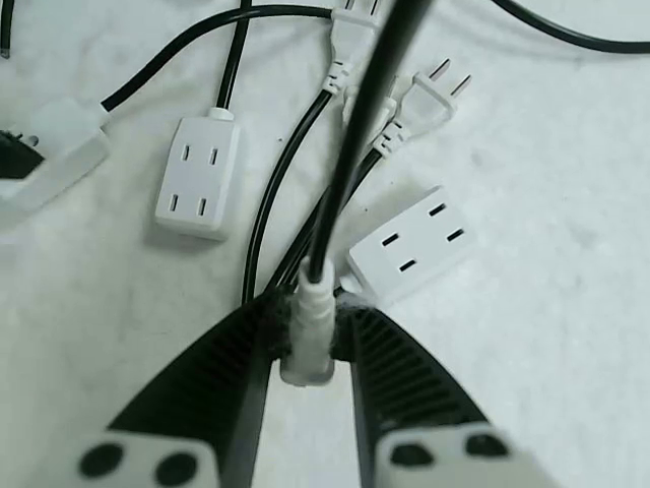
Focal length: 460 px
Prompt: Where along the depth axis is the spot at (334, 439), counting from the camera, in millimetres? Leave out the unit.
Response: 180

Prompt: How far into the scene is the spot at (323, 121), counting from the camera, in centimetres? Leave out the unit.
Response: 21.2

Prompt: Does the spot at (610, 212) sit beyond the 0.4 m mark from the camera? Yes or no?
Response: No.

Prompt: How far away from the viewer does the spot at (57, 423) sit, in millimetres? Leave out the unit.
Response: 187

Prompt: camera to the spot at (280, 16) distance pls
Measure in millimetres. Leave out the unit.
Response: 227

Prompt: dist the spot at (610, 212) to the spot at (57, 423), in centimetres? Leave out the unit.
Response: 24.3

